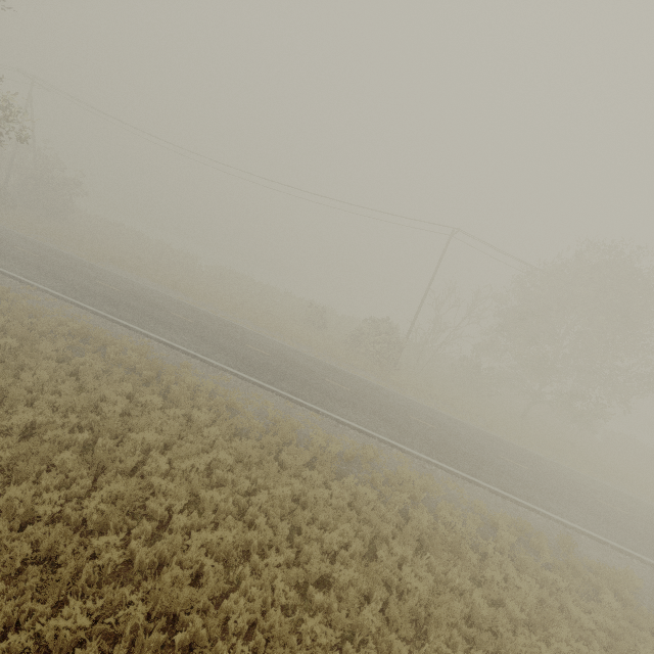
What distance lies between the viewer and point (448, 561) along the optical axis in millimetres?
8859

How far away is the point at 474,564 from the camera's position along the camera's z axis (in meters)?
9.33

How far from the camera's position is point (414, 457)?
14031 mm

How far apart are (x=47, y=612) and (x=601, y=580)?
14.5 metres

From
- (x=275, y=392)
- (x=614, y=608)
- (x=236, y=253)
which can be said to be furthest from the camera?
(x=236, y=253)

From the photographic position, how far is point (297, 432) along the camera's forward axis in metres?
12.5

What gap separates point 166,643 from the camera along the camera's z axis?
5328 millimetres

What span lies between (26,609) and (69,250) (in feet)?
88.7

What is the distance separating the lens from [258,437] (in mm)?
11156

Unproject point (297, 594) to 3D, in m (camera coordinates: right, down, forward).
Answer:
(-0.60, 5.50, 6.73)

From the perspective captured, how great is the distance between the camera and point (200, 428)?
1070cm

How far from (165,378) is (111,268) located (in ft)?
58.4

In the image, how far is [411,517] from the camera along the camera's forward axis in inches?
399

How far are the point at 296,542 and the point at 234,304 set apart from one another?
22475mm

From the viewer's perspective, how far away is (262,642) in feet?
18.0

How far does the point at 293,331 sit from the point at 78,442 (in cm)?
1733

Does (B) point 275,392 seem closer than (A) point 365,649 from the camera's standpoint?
No

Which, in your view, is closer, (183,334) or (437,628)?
(437,628)

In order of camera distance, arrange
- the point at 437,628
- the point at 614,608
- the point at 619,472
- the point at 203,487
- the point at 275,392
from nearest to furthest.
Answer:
the point at 437,628, the point at 203,487, the point at 614,608, the point at 275,392, the point at 619,472

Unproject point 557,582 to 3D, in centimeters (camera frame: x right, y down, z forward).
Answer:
(666, 740, 945)

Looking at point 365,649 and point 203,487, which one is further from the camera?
point 203,487

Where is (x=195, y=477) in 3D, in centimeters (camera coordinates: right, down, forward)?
(-331, 380, 824)
